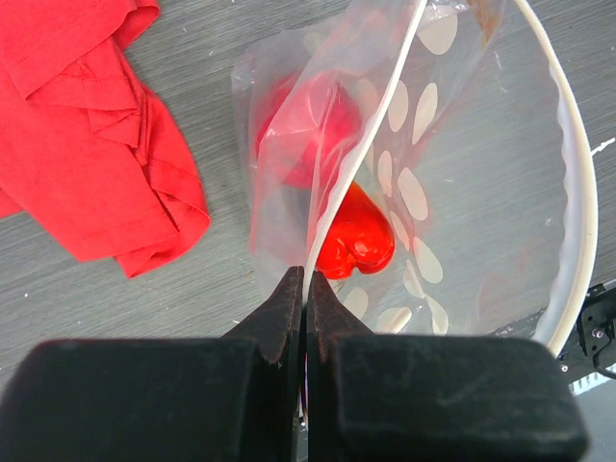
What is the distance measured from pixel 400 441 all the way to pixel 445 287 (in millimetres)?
375

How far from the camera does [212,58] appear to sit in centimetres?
29.2

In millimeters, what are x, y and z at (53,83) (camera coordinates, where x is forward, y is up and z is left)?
(252, 101, 172)

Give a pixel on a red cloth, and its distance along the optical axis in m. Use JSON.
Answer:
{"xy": [88, 144], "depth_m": 0.272}

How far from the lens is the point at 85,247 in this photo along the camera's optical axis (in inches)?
11.60

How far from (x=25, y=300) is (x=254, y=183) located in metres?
0.211

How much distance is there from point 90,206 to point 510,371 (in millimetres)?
312

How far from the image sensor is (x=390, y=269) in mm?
361

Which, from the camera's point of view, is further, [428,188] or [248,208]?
[428,188]

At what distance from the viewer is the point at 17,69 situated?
239 millimetres

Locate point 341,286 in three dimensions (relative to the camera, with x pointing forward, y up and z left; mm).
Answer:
(338, -48, -29)

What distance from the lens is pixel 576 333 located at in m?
0.425

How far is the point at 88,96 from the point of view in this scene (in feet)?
0.861

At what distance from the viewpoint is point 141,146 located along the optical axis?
28.4 centimetres

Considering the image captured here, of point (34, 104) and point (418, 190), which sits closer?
point (34, 104)

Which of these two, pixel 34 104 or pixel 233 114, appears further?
pixel 233 114

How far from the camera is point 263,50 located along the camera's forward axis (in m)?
0.298

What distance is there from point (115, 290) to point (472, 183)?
0.335 metres
